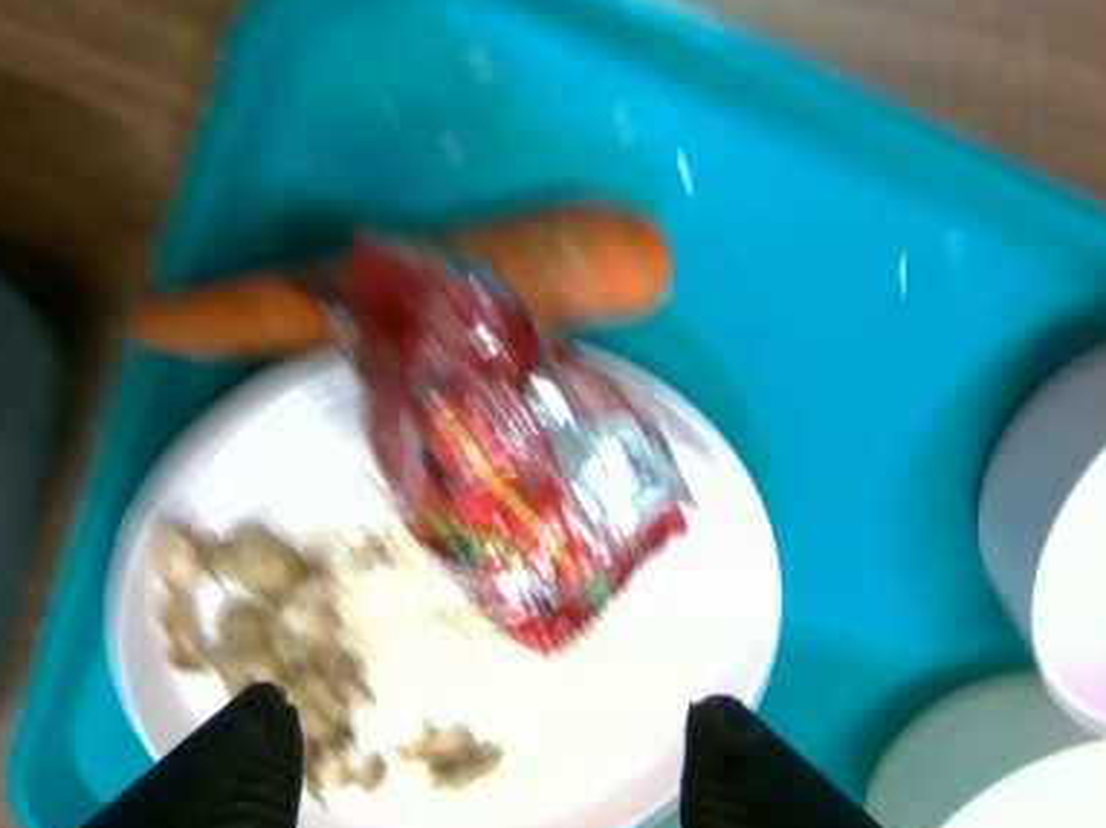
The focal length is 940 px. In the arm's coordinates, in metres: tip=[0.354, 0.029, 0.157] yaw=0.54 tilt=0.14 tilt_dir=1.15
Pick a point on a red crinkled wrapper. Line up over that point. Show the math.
Red crinkled wrapper: pixel (508, 441)
Where the gripper would land: (434, 385)
Error right in the image ≈ 0.016 m
Error up in the image ≈ -0.013 m
Image right, in the arm's axes = (cos(yaw), sin(yaw)) = (cos(0.54), sin(0.54)) = (0.858, 0.514)
Image up, in the arm's axes = (-sin(yaw), cos(yaw)) = (-0.514, 0.858)
Move = error right · image right + error up · image up = 0.016 · (0.858, 0.514) + (-0.013) · (-0.514, 0.858) = (0.020, -0.003) m
Goal = tip + move = (0.354, 0.029) + (0.020, -0.003) = (0.374, 0.026) m
Length of the move = √(0.020² + (-0.003)²) = 0.02022 m
Lined up before the move (within 0.02 m)? 0.02022 ≥ 0.02, so no
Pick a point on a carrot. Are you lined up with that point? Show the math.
Carrot: pixel (577, 250)
Where the gripper would land: (434, 385)
Error right in the image ≈ 0.035 m
Error up in the image ≈ 0.018 m
Image right, in the arm's axes = (cos(yaw), sin(yaw)) = (cos(0.54), sin(0.54)) = (0.858, 0.514)
Image up, in the arm's axes = (-sin(yaw), cos(yaw)) = (-0.514, 0.858)
Move = error right · image right + error up · image up = 0.035 · (0.858, 0.514) + 0.018 · (-0.514, 0.858) = (0.021, 0.033) m
Goal = tip + move = (0.354, 0.029) + (0.021, 0.033) = (0.375, 0.062) m
Length of the move = √(0.021² + 0.033²) = 0.039 m
Lined up (within 0.02 m)? 0.039 ≥ 0.02, so no
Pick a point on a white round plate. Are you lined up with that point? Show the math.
White round plate: pixel (719, 615)
Where the gripper would land: (434, 385)
Error right in the image ≈ 0.086 m
Error up in the image ≈ -0.095 m
Image right, in the arm's axes = (cos(yaw), sin(yaw)) = (cos(0.54), sin(0.54)) = (0.858, 0.514)
Image up, in the arm's axes = (-sin(yaw), cos(yaw)) = (-0.514, 0.858)
Move = error right · image right + error up · image up = 0.086 · (0.858, 0.514) + (-0.095) · (-0.514, 0.858) = (0.123, -0.037) m
Goal = tip + move = (0.354, 0.029) + (0.123, -0.037) = (0.477, -0.008) m
Length of the move = √(0.123² + (-0.037)²) = 0.128 m
Lined up (within 0.02 m)? 0.128 ≥ 0.02, so no
